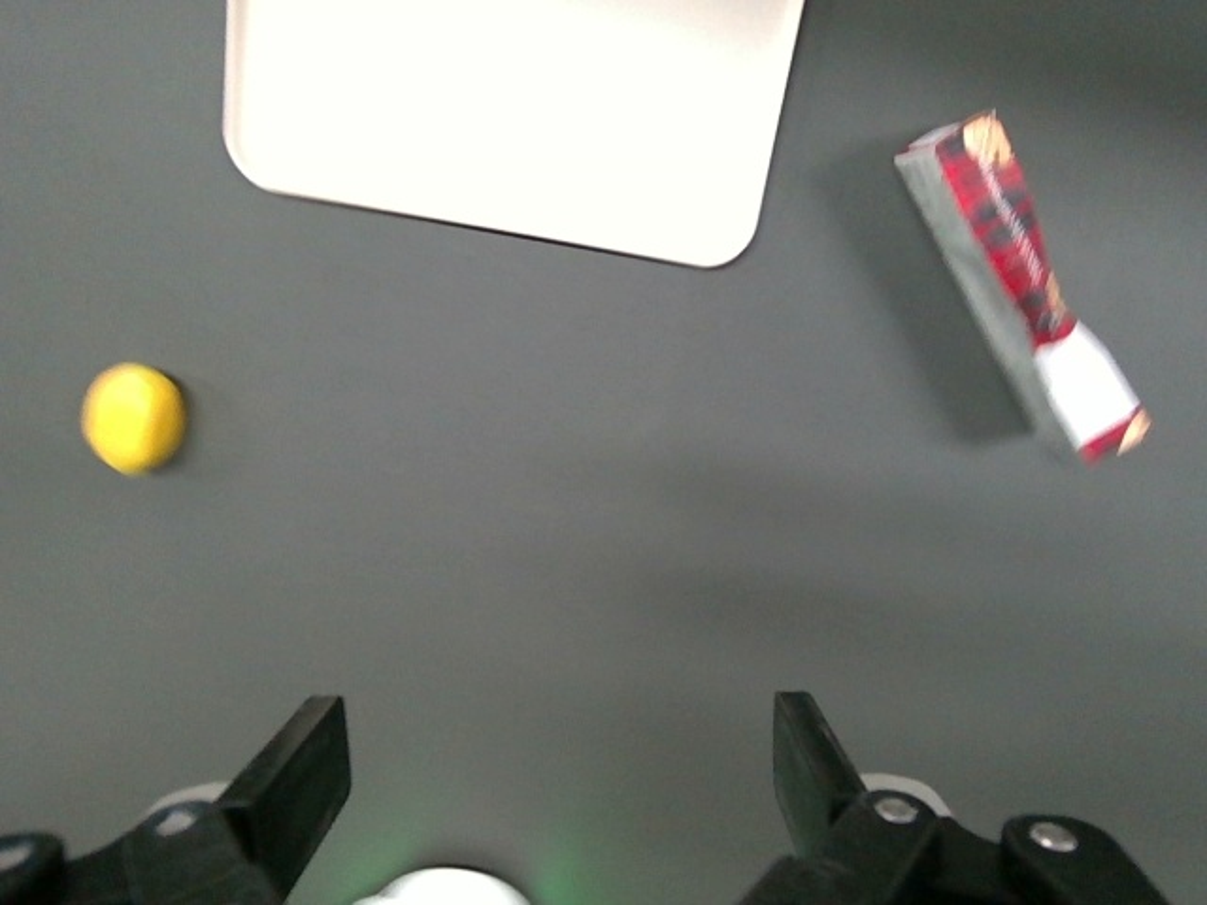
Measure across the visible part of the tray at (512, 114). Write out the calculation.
True size ≈ 39.1 cm
Opposite edges: (223, 133), (774, 133)
Apparent size = 774 − 223 = 551 px
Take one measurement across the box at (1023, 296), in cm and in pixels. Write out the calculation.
True size ≈ 24.7 cm
Opposite edges: (940, 129), (1103, 456)
Apparent size = √((1103 − 940)² + (456 − 129)²) = 365 px
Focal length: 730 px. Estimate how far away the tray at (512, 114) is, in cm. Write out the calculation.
Depth = focal length × true size / apparent size = 730 × 39.1 / 551 = 51.8 cm
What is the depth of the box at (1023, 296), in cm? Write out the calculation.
Depth = focal length × true size / apparent size = 730 × 24.7 / 365 = 49.4 cm
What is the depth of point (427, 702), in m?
0.619
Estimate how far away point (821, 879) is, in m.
0.084
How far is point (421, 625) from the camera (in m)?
0.602
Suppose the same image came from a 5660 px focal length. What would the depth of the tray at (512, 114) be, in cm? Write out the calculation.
Depth = focal length × true size / apparent size = 5660 × 39.1 / 551 = 401.6 cm
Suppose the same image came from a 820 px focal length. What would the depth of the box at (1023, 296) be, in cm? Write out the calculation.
Depth = focal length × true size / apparent size = 820 × 24.7 / 365 = 55.5 cm
